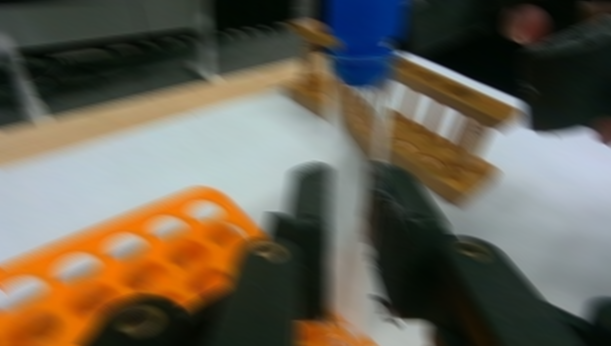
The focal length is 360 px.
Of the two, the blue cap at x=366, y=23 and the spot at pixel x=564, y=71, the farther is the spot at pixel x=564, y=71.
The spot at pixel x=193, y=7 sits 1.675m from the camera.
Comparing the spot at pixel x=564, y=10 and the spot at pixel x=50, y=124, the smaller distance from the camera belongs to the spot at pixel x=564, y=10.
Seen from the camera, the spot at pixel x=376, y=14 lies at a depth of 0.061m.
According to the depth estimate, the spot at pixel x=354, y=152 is 0.073m from the camera.
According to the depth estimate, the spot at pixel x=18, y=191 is 0.271m from the camera.
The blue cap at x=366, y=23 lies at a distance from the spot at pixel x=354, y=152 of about 0.024m.
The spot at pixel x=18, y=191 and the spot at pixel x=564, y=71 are 0.335m apart.
